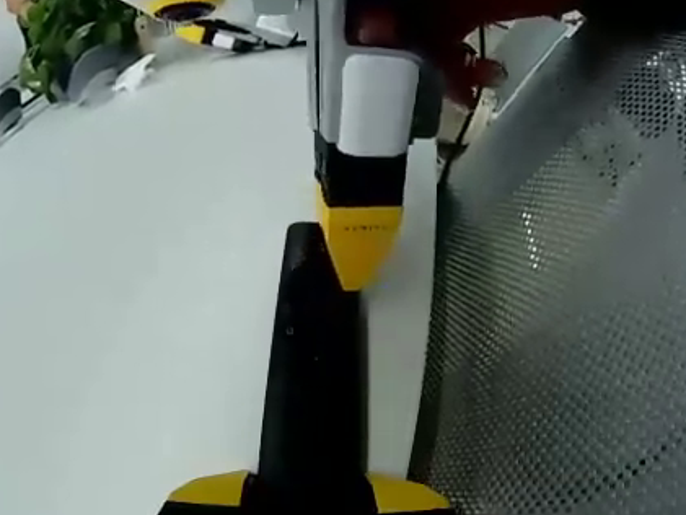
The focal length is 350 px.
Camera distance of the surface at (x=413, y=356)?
Roughly 15.0 centimeters.
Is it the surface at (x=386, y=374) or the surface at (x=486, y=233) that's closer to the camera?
That would be the surface at (x=386, y=374).
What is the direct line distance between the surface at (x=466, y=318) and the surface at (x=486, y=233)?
It's about 4.9 centimeters.
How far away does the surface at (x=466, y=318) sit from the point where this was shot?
I'd estimate 16.2 centimeters.
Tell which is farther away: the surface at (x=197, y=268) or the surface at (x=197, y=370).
The surface at (x=197, y=268), I'd say.
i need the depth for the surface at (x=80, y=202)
Somewhere near 21.9 centimeters.
